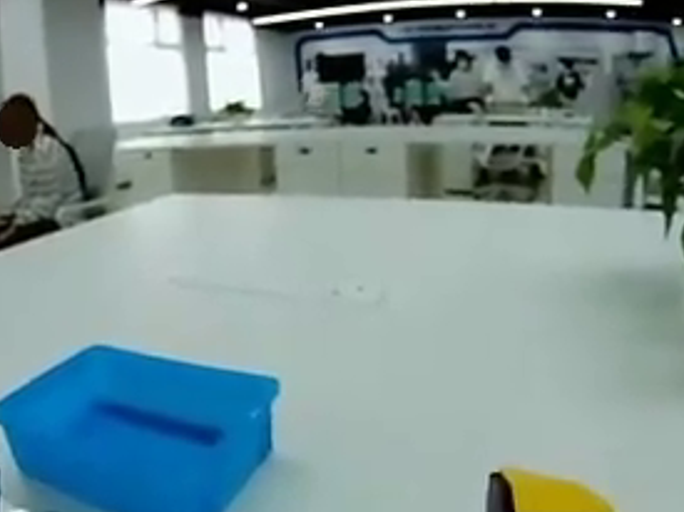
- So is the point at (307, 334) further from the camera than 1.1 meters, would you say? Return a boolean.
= false
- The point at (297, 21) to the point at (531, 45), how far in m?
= 2.63
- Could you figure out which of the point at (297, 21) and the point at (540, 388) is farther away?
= point at (297, 21)
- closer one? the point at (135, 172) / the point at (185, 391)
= point at (185, 391)
